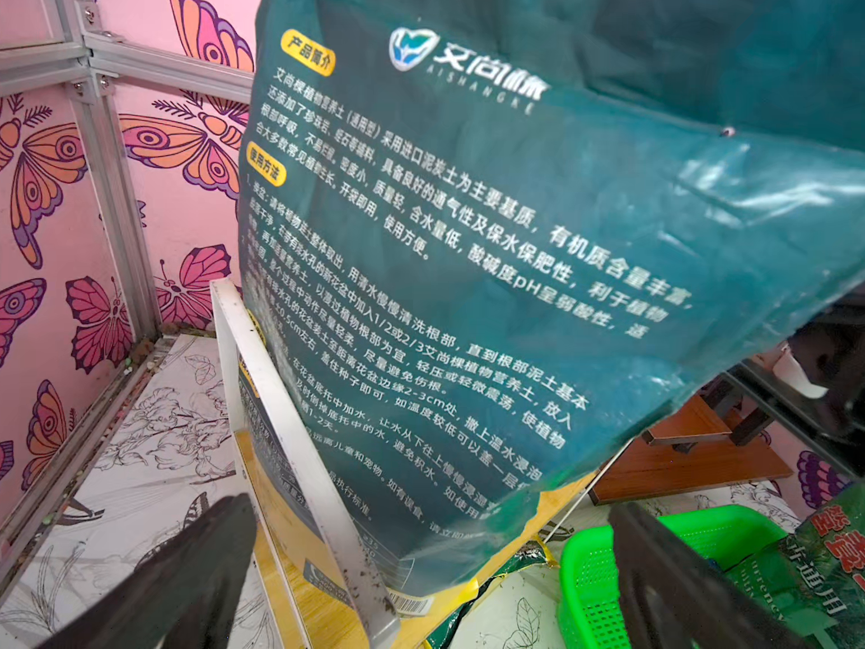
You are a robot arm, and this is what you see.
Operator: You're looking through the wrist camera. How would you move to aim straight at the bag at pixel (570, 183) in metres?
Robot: 0.033 right / 0.072 up
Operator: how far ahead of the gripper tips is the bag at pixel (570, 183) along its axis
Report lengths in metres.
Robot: 0.031
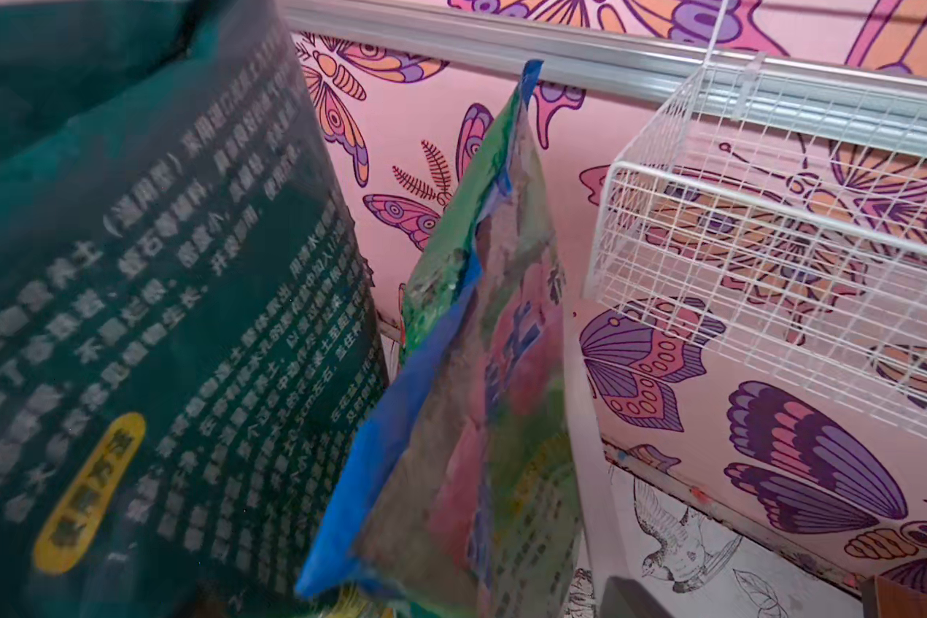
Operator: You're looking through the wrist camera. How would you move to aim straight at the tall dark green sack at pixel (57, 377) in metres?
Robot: 0.067 left / 0.040 up
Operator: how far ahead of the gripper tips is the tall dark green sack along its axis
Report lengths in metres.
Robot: 0.015
